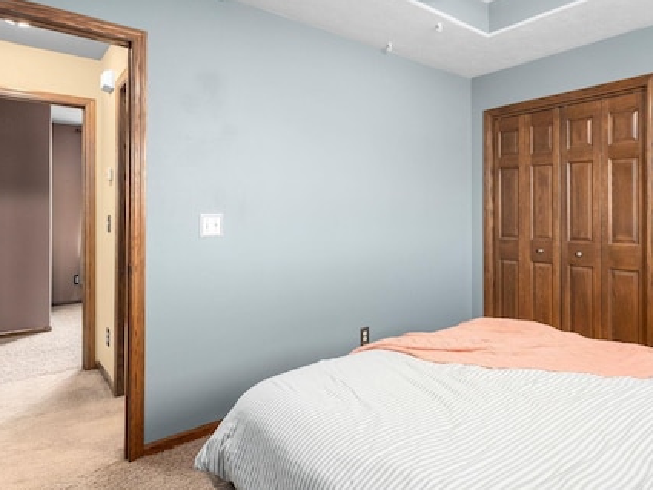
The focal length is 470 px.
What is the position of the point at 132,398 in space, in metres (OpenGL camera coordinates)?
(-0.93, -0.75, -2.50)

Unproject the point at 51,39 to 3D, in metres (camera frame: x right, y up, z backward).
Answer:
(-1.89, 1.44, -3.51)

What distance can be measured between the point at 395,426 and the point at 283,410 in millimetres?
362

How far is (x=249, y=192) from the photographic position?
2798 mm

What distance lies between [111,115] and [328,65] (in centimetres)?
163

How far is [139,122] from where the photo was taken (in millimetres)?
2431

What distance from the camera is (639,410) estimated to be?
1.28 metres

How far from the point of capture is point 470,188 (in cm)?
391

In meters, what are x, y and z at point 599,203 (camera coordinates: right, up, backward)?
(1.92, 0.29, -3.08)

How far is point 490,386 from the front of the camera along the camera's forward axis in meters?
1.55

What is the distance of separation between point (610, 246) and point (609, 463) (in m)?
2.46

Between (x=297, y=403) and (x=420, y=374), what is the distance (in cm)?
48

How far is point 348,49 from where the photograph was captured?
313 cm

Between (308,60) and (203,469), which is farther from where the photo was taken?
(308,60)

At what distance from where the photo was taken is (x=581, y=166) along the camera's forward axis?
3191mm

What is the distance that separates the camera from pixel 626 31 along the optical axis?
2802 millimetres

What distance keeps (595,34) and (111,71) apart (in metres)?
3.34

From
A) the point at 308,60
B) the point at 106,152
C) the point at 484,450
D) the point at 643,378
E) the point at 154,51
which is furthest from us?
the point at 106,152

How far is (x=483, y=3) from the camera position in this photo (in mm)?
3016

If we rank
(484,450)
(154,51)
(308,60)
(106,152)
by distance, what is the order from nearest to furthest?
(484,450), (154,51), (308,60), (106,152)

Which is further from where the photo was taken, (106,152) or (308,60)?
(106,152)

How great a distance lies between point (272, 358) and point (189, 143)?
1.33 metres

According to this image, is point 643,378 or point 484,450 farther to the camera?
point 643,378
